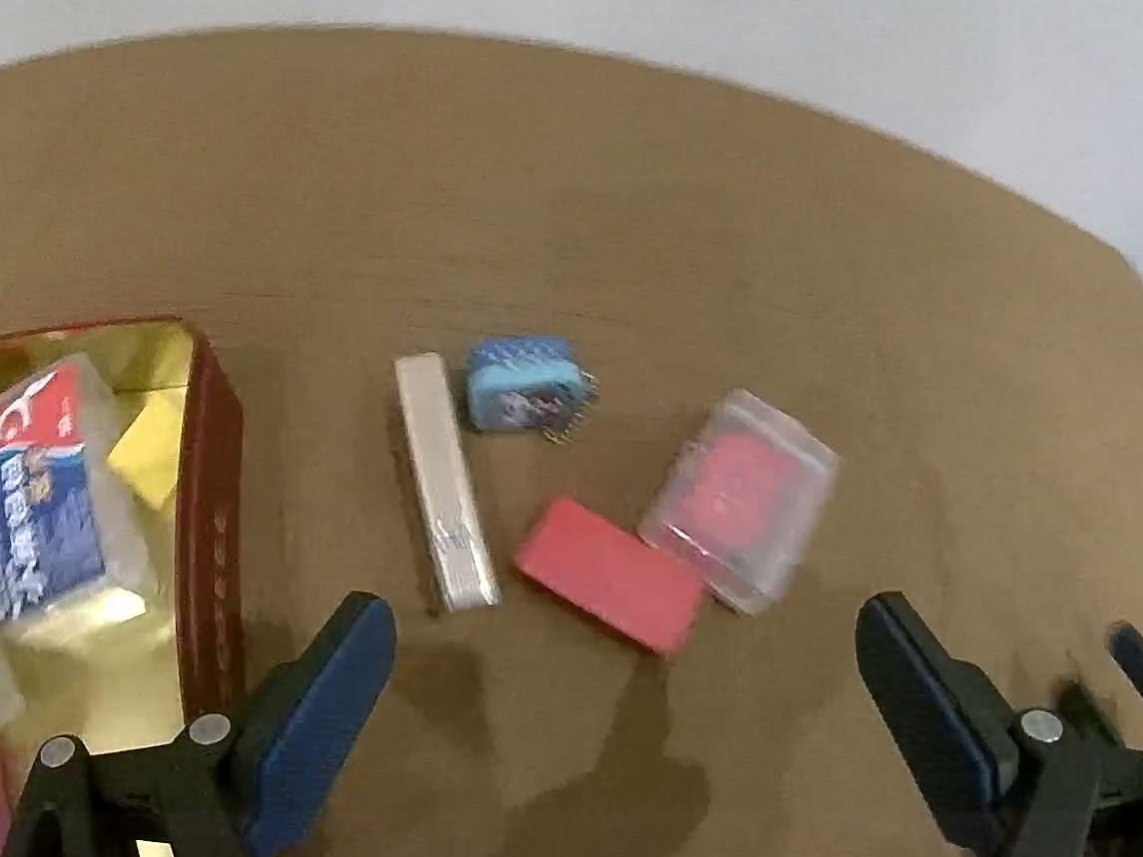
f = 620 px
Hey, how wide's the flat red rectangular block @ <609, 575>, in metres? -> Best guess: 0.028 metres.
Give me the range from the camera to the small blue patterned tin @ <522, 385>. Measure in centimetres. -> That's 19.3 centimetres.
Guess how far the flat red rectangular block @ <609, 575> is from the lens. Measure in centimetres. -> Roughly 18.5 centimetres.
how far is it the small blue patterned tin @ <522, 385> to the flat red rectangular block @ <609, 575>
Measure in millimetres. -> Somewhere around 65 millimetres.
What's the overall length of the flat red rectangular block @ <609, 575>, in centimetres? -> It measures roughly 5.9 centimetres.
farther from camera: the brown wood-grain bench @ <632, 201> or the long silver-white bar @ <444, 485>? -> That's the brown wood-grain bench.
